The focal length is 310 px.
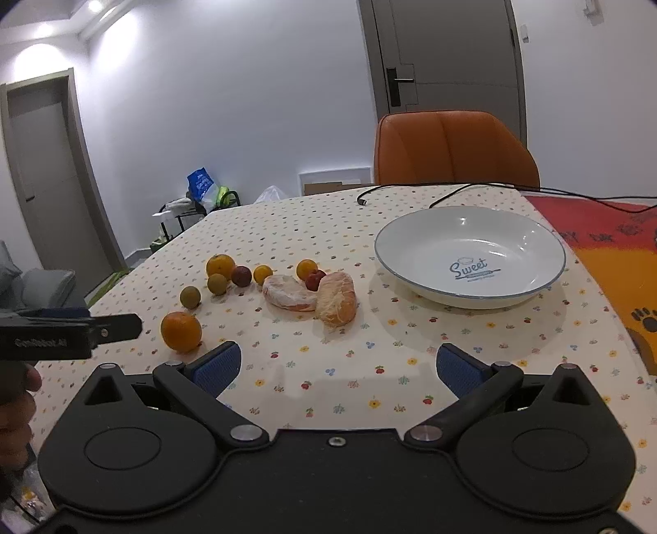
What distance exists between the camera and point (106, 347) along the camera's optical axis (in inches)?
11.43

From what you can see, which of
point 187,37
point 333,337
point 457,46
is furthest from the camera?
point 187,37

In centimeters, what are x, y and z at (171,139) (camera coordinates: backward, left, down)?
(-188.3, 123.8, -98.1)

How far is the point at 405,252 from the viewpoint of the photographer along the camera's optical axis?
34.7 cm

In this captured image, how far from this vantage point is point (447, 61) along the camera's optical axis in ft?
4.413

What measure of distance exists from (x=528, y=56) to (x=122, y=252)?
348.7cm

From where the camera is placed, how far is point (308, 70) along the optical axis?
152.5cm

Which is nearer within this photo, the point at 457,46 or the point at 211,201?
the point at 457,46

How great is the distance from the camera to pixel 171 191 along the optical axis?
2105 millimetres

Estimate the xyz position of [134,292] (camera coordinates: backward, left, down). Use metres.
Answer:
(-0.403, 0.318, 0.033)

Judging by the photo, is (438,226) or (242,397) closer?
(242,397)

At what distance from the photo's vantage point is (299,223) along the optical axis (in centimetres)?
52.7

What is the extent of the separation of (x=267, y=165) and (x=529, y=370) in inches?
76.62

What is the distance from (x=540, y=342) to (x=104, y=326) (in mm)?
330

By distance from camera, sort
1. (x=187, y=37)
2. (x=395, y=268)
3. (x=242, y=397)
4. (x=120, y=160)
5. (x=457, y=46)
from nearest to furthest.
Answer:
(x=242, y=397) < (x=395, y=268) < (x=457, y=46) < (x=187, y=37) < (x=120, y=160)

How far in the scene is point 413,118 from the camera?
2.338 ft

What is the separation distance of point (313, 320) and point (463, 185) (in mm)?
466

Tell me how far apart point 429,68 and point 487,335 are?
170.6 centimetres

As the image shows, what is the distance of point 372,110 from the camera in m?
1.598

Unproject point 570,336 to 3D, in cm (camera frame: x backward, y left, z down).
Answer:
(-20.8, -20.4, 5.7)

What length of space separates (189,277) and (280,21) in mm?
1796

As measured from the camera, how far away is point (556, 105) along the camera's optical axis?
39.23 inches

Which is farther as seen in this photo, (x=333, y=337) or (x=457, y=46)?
(x=457, y=46)
